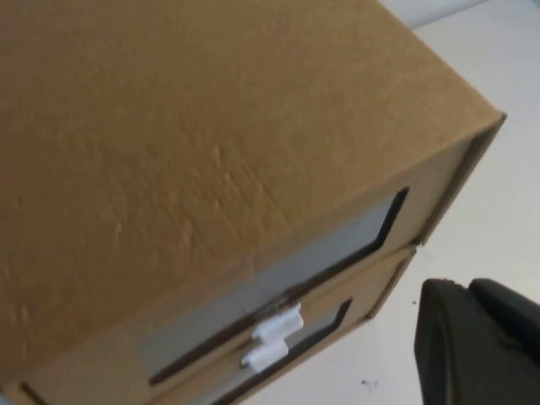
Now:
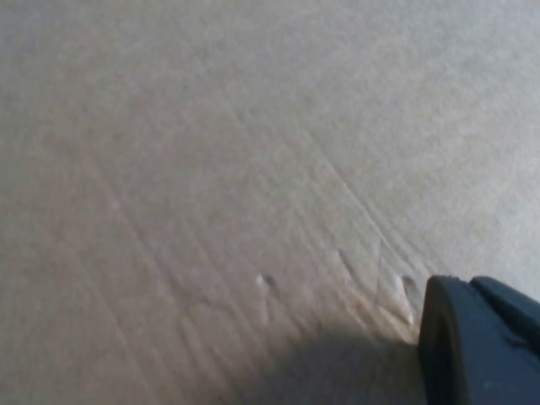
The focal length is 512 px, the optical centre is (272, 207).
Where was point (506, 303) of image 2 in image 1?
on the gripper
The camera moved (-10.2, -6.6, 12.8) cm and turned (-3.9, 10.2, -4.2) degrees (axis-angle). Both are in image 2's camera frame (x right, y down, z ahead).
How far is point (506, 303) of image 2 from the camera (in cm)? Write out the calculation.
In image 1: it moves with the camera, so can't triangulate
Depth by eye ≈ 10.1 cm
